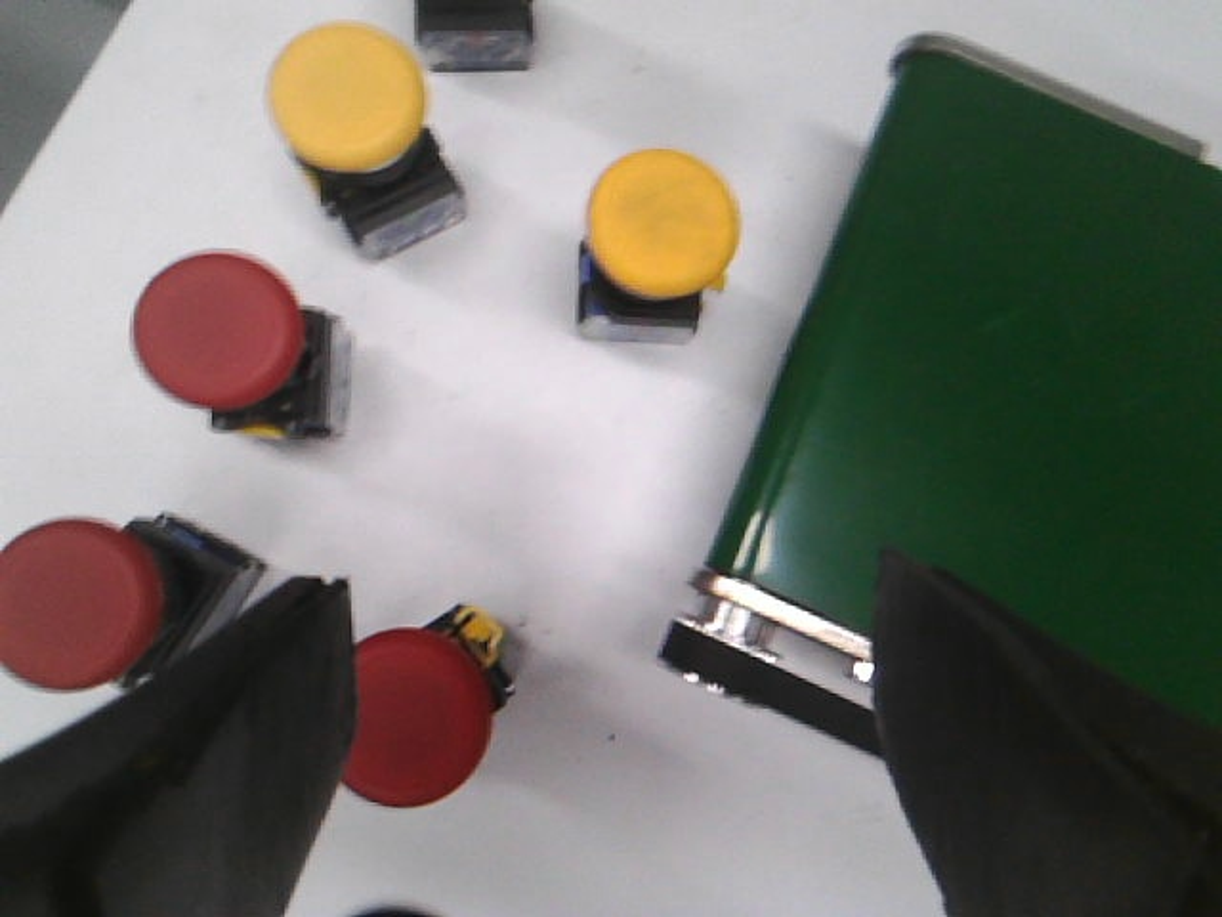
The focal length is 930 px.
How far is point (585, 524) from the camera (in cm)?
29.2
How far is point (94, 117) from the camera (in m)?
0.302
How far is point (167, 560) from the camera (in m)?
0.237
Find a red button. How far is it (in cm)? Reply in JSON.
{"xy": [218, 325], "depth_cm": 21.9}
